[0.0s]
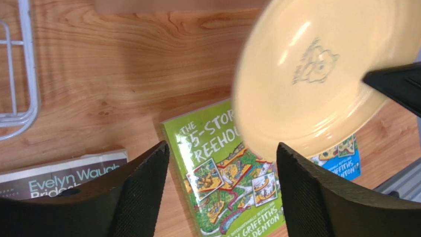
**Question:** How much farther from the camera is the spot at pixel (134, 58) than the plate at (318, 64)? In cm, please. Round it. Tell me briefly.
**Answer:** Approximately 8cm.

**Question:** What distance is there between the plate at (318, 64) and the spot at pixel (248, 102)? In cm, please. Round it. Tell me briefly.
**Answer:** Roughly 8cm.

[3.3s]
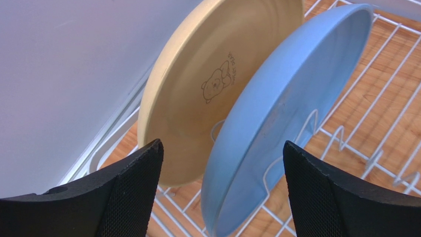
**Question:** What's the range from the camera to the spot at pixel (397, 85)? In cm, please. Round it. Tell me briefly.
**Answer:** Depth: 29cm.

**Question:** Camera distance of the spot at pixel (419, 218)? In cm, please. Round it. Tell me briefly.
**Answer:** Its depth is about 4cm.

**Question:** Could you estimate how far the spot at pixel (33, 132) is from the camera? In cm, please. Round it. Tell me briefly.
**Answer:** The depth is 32cm.

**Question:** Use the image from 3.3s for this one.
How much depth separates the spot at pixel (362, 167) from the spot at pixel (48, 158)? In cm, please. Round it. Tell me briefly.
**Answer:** By about 8cm.

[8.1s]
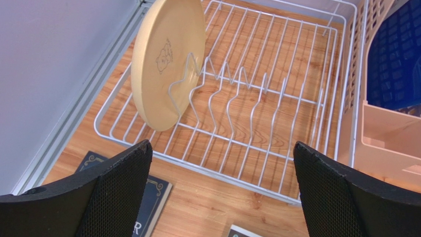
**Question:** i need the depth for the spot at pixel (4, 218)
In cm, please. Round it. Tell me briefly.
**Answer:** It's roughly 5cm from the lens.

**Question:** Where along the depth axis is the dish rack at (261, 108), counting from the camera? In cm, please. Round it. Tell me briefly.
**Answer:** Maybe 43cm.

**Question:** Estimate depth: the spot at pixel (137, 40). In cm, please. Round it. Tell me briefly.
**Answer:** About 27cm from the camera.

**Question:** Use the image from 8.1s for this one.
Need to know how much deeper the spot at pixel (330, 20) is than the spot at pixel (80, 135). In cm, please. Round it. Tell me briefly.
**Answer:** 7cm behind.

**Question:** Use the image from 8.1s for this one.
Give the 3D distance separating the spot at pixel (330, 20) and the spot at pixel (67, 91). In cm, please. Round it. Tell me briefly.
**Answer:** Just about 55cm.

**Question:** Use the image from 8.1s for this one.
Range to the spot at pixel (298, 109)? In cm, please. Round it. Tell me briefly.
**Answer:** That's 42cm.

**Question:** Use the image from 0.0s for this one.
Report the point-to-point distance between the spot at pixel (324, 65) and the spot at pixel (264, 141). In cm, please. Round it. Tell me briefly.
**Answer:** Somewhere around 9cm.

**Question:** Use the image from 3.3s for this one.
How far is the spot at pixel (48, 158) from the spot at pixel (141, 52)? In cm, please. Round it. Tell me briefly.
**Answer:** Somewhere around 21cm.

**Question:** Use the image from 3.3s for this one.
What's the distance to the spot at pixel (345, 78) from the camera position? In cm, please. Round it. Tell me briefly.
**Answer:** 23cm, roughly.

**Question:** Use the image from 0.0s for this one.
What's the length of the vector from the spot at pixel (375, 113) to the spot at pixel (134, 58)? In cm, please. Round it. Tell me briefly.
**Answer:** They're about 27cm apart.

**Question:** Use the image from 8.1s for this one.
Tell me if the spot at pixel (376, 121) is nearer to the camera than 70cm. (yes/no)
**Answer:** yes

